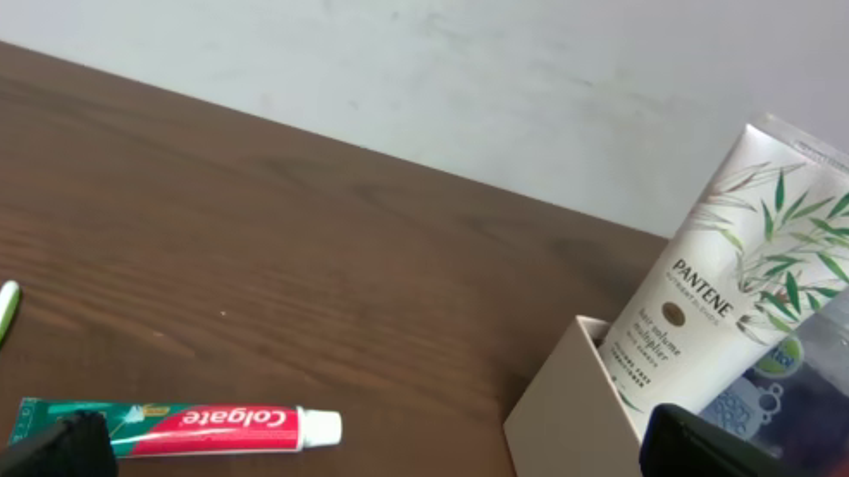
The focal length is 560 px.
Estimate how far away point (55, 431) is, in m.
0.082
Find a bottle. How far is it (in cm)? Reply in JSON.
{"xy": [813, 402], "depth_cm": 23.6}
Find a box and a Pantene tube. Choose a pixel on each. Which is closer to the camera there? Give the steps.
Box: pixel (572, 438), depth ≈ 27.5 cm
Pantene tube: pixel (798, 219), depth ≈ 20.9 cm
Depths: 20.9 < 27.5
Closer to the camera: Pantene tube
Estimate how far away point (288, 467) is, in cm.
27.1
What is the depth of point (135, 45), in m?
0.567
